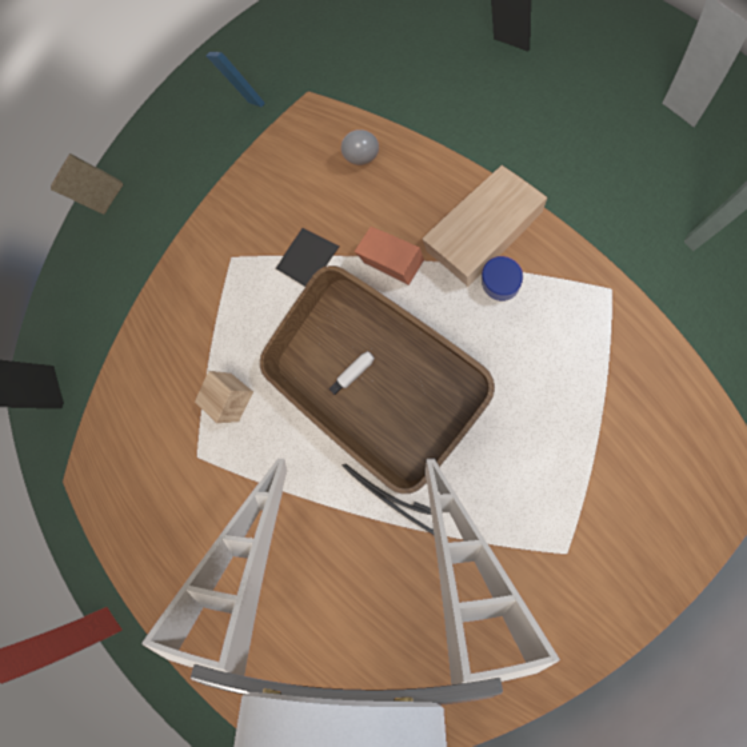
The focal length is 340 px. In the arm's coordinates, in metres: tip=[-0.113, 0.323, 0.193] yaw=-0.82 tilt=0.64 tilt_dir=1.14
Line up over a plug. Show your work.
Plug: at (352, 372)
Spot straight below the gripper: (407, 436)
Offset right in the picture ≈ -0.047 m
Offset up in the picture ≈ 0.058 m
Picture right, in the arm's axes = (cos(yaw), sin(yaw)) = (cos(-0.82), sin(-0.82)) = (0.682, -0.731)
Picture up, in the arm's axes = (-sin(yaw), cos(yaw)) = (0.731, 0.682)
Move = offset right × picture right + offset up × picture up = -0.047 × (0.682, -0.731) + 0.058 × (0.731, 0.682) = (0.010, 0.074) m
New position = tip + move = (-0.113, 0.323) + (0.010, 0.074) = (-0.103, 0.397) m
Length of the move = √(0.010² + 0.074²) = 0.075 m
Lined up before moving (within 0.02 m)? 0.075 ≥ 0.02, so no
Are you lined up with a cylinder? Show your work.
Cylinder: at (502, 278)
Spot straight below the gripper: (407, 436)
Offset right in the picture ≈ 0.091 m
Offset up in the picture ≈ 0.135 m
Picture right, in the arm's axes = (cos(yaw), sin(yaw)) = (cos(-0.82), sin(-0.82)) = (0.682, -0.731)
Picture up, in the arm's axes = (-sin(yaw), cos(yaw)) = (0.731, 0.682)
Move = offset right × picture right + offset up × picture up = 0.091 × (0.682, -0.731) + 0.135 × (0.731, 0.682) = (0.161, 0.026) m
New position = tip + move = (-0.113, 0.323) + (0.161, 0.026) = (0.048, 0.349) m
Length of the move = √(0.161² + 0.026²) = 0.163 m
Lined up (within 0.02 m)? 0.163 ≥ 0.02, so no
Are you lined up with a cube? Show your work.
Cube: at (223, 396)
Spot straight below the gripper: (407, 436)
Offset right in the picture ≈ -0.177 m
Offset up in the picture ≈ 0.036 m
Picture right, in the arm's axes = (cos(yaw), sin(yaw)) = (cos(-0.82), sin(-0.82)) = (0.682, -0.731)
Picture up, in the arm's axes = (-sin(yaw), cos(yaw)) = (0.731, 0.682)
Move = offset right × picture right + offset up × picture up = -0.177 × (0.682, -0.731) + 0.036 × (0.731, 0.682) = (-0.094, 0.154) m
New position = tip + move = (-0.113, 0.323) + (-0.094, 0.154) = (-0.207, 0.477) m
Length of the move = √((-0.094)² + 0.154²) = 0.180 m
Lined up (within 0.02 m)? 0.180 ≥ 0.02, so no
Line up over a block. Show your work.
Block: at (390, 255)
Spot straight below the gripper: (407, 436)
Offset right in the picture ≈ -0.006 m
Offset up in the picture ≈ 0.160 m
Picture right, in the arm's axes = (cos(yaw), sin(yaw)) = (cos(-0.82), sin(-0.82)) = (0.682, -0.731)
Picture up, in the arm's axes = (-sin(yaw), cos(yaw)) = (0.731, 0.682)
Move = offset right × picture right + offset up × picture up = -0.006 × (0.682, -0.731) + 0.160 × (0.731, 0.682) = (0.113, 0.114) m
New position = tip + move = (-0.113, 0.323) + (0.113, 0.114) = (0.000, 0.437) m
Length of the move = √(0.113² + 0.114²) = 0.161 m
Lined up before moving (within 0.02 m)? 0.161 ≥ 0.02, so no
